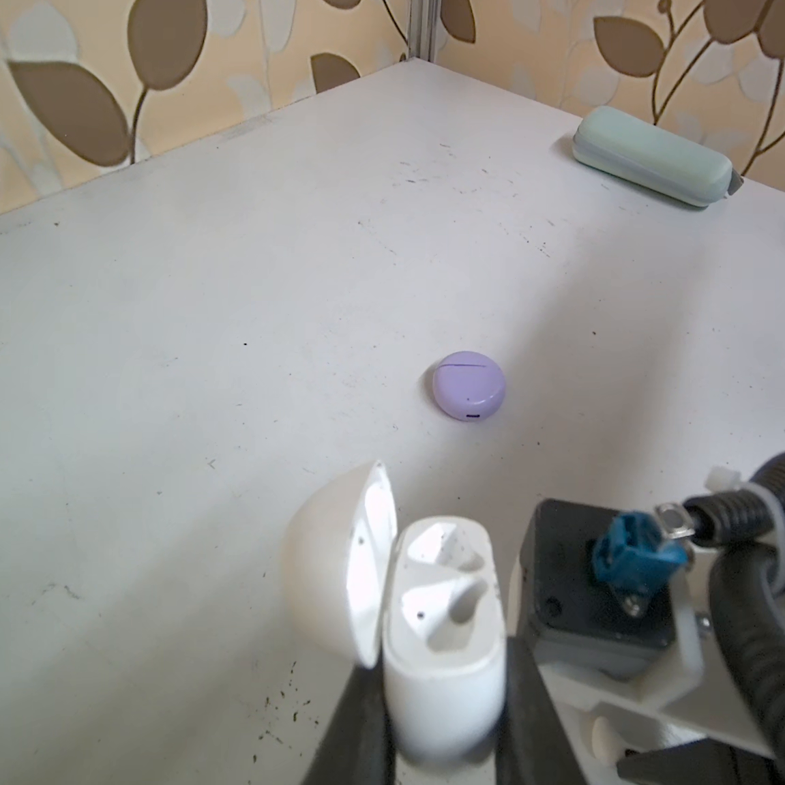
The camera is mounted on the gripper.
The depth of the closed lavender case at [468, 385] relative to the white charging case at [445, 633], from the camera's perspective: farther.
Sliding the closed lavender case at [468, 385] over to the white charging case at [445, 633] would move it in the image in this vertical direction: down.
